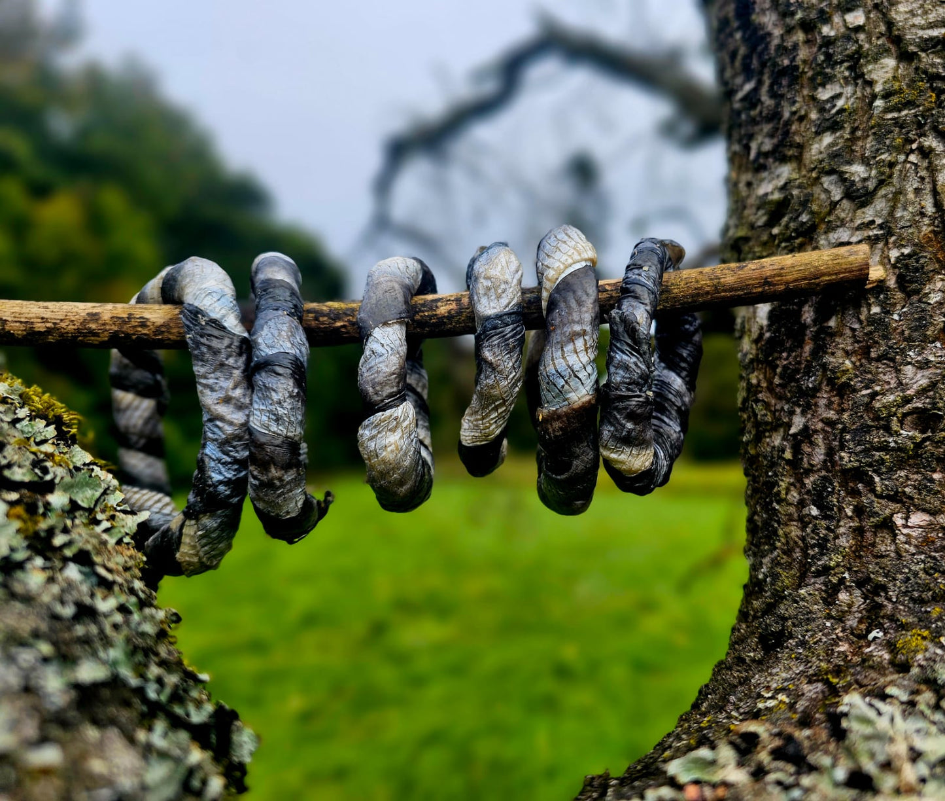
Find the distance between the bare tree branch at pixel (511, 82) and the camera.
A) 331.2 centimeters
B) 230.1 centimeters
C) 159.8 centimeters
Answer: A)
